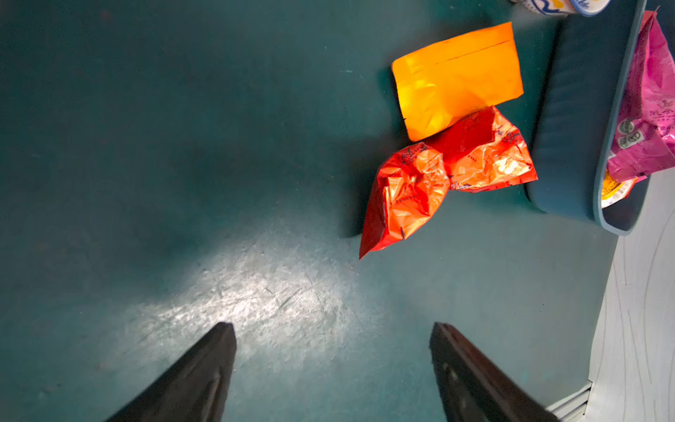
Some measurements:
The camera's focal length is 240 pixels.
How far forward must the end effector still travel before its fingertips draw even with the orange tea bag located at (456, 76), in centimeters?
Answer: 13.1 cm
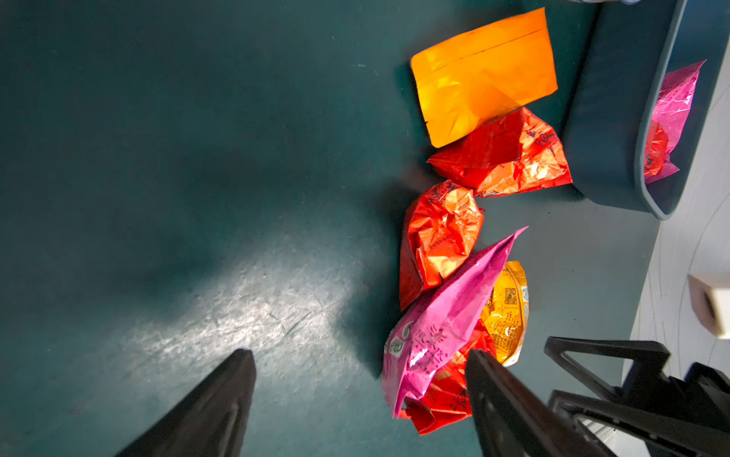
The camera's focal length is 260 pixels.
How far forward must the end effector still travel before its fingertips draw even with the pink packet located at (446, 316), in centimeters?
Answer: 5.4 cm
